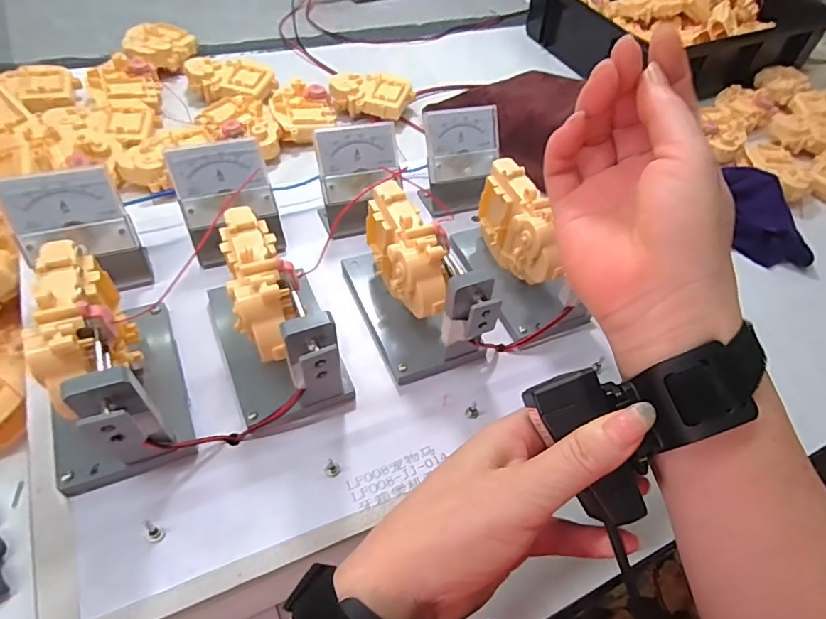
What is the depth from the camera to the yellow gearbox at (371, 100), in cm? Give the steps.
Opposite edges: (328, 91), (415, 96)
Physical span across the view ≈ 10.9 cm
Apparent span = √((415 - 328)² + (96 - 91)²) = 87 px
Focal length ≈ 520 px
Depth = focal length × physical span / apparent span = 520 × 10.9 / 87 = 65.1 cm
